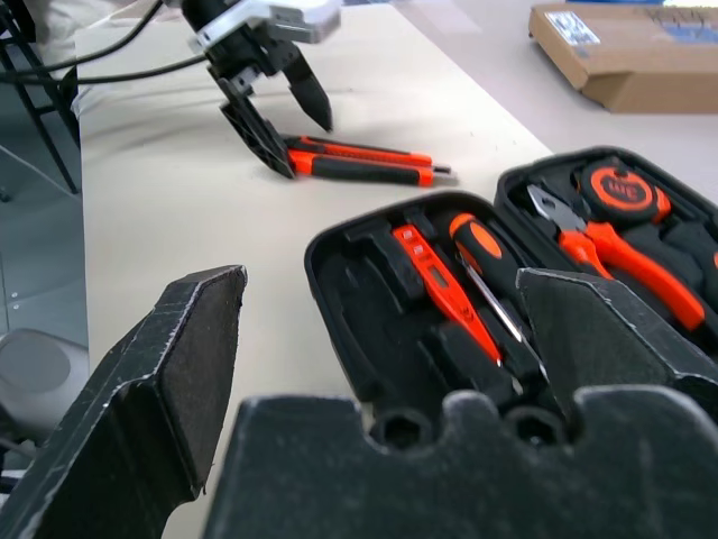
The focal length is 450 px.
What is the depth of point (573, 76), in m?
0.426
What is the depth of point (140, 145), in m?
0.366
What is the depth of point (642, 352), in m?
0.062
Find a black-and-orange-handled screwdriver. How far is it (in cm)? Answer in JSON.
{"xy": [482, 241], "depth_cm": 28.5}
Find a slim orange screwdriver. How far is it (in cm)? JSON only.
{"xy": [440, 283], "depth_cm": 26.6}
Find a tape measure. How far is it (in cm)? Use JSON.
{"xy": [615, 190], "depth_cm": 31.7}
